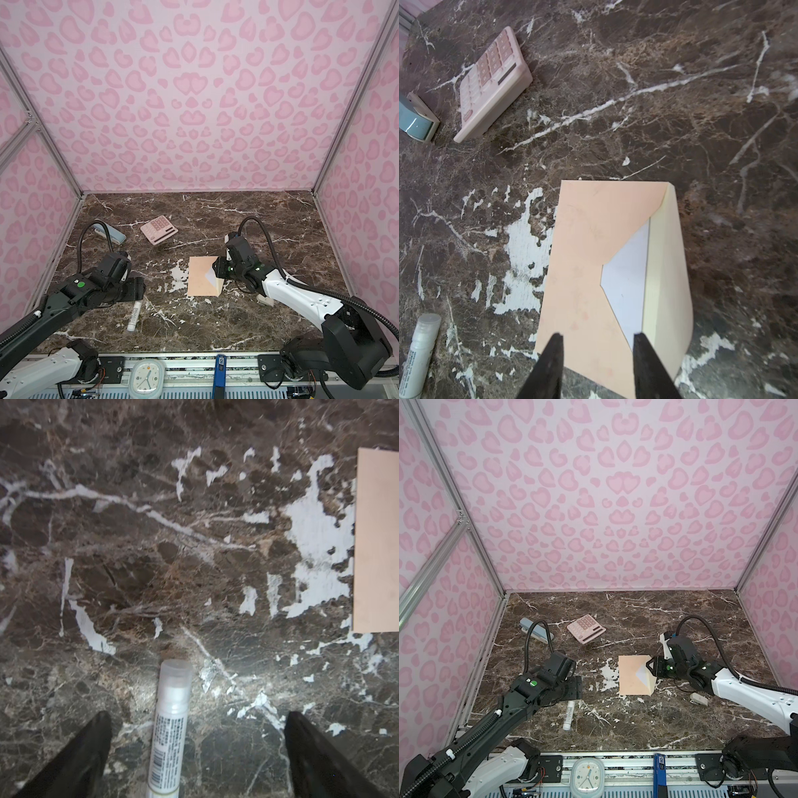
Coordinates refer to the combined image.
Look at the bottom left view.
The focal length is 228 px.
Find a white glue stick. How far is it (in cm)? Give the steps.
Position in the image: (169, 725)
Opposite edges: (153, 727), (186, 730)
Span in the image = √((186 - 153)² + (730 - 727)²) = 33 px
Actual span ≈ 2.4 cm
Distance = focal length × actual span / span in the image = 228 × 2.4 / 33 = 16.6 cm
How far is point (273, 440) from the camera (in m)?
0.197
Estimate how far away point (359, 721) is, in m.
0.222
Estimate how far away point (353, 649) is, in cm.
21.8
